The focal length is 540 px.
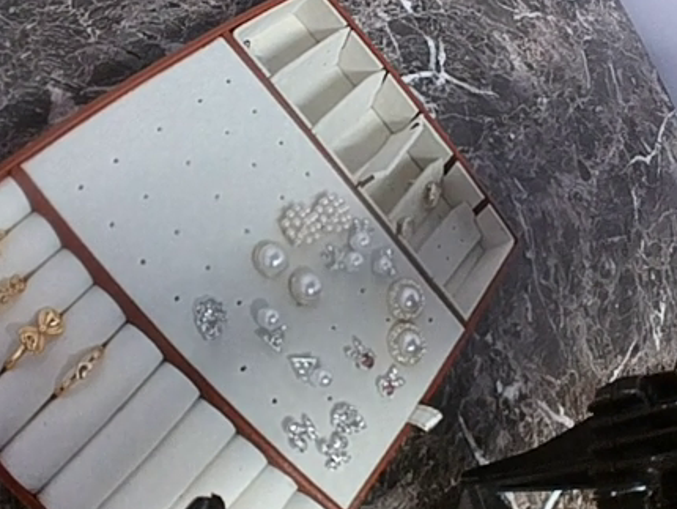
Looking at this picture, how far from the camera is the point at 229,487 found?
15.0cm

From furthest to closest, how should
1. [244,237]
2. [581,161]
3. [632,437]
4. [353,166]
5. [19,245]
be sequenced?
[581,161]
[353,166]
[244,237]
[19,245]
[632,437]

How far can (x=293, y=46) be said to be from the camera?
225 millimetres

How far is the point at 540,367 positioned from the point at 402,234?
0.120 m

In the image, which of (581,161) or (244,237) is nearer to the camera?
(244,237)

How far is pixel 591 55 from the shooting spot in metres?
0.409

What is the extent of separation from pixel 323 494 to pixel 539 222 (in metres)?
0.205

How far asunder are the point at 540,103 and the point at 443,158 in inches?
5.64

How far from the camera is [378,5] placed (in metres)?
0.268

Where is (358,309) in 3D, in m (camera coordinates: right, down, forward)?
(0.007, 0.019, 0.188)

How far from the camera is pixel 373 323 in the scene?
0.189 m

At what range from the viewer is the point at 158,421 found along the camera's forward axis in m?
0.143

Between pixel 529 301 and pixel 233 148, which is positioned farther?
pixel 529 301

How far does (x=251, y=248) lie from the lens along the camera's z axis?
0.171 meters

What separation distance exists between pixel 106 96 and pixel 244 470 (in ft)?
0.403

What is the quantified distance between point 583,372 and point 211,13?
0.275m

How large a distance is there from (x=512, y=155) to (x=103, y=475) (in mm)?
265

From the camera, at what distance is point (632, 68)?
1.520ft

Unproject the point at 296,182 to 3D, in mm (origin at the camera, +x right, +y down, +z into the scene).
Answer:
(-14, -25, 186)

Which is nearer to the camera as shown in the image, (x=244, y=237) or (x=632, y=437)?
(x=632, y=437)

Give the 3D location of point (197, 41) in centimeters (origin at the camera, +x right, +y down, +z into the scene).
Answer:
(-5.0, -7.5, 17.7)

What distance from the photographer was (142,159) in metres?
0.157

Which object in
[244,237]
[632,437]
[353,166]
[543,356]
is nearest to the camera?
[632,437]
